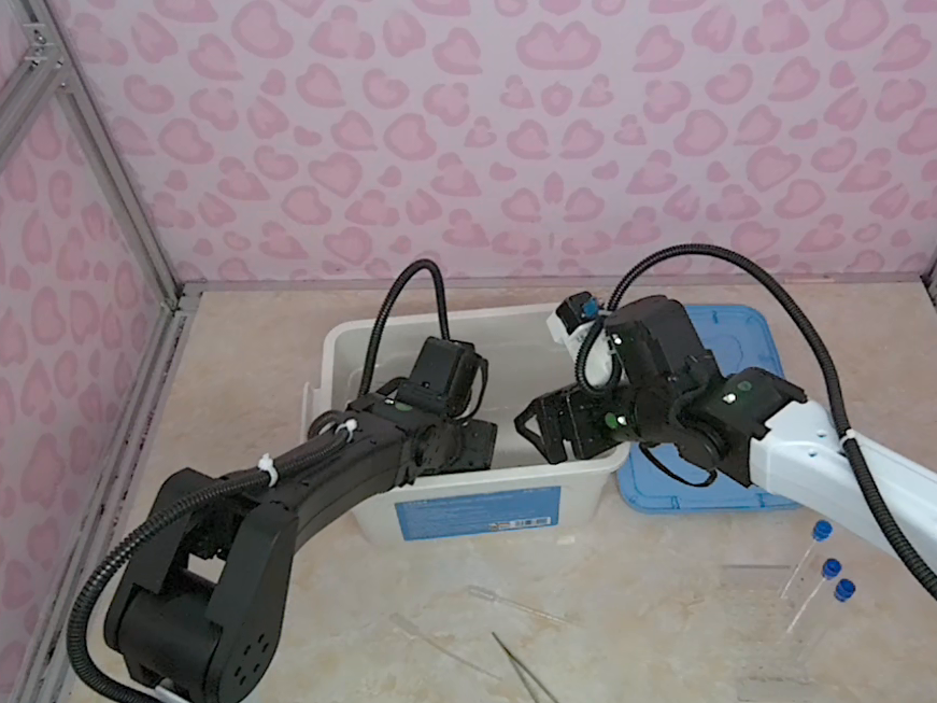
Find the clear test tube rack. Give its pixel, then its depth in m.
(791, 672), 0.858 m
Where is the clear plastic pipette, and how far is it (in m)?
(477, 590), 0.923 m
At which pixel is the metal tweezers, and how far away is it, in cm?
(517, 664), 86.8 cm
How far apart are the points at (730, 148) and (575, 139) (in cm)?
21.2
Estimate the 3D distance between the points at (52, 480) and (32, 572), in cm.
11.1
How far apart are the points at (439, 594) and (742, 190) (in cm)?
69.3
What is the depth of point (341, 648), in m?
0.886
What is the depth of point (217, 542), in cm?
54.0
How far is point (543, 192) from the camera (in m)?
1.146
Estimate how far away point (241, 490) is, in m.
0.530
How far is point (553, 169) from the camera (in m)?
1.118
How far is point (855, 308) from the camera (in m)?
1.217
